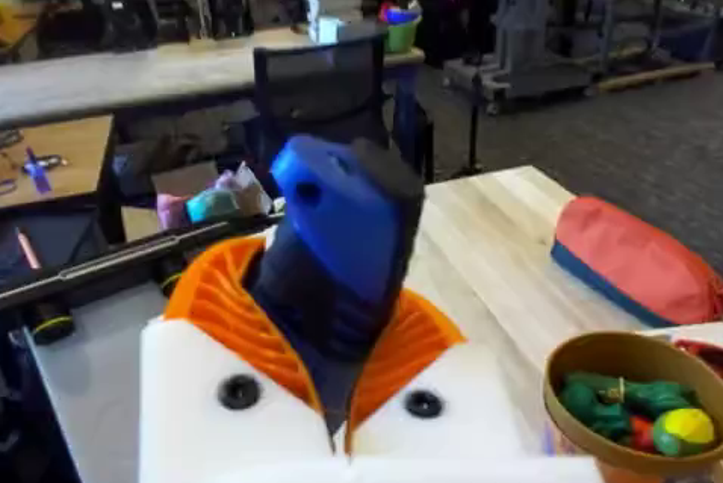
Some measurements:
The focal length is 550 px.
the red pouch grip opening: 10.0 centimeters
which nearer the tan bucket vs the red pouch: the tan bucket
real length of the red pouch: 22.8 centimeters
